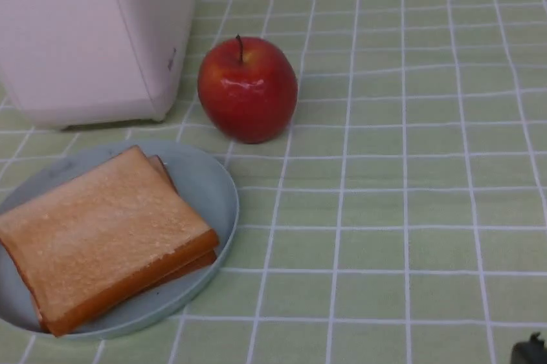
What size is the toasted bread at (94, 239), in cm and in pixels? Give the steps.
Physical size ~ 11.0 cm
Opposite edges: (23, 279), (177, 194)
Size in pixels = sqrt((177 - 23)**2 + (279 - 194)**2) = 176 px
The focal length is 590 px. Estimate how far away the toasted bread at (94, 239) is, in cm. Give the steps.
Distance = focal length * physical size / size in pixels = 590 * 11.0 / 176 = 36.9 cm
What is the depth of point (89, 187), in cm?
42.1
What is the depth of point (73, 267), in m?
0.371
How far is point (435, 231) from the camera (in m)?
0.404
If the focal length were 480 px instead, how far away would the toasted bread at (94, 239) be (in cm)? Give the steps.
Distance = focal length * physical size / size in pixels = 480 * 11.0 / 176 = 30.0 cm
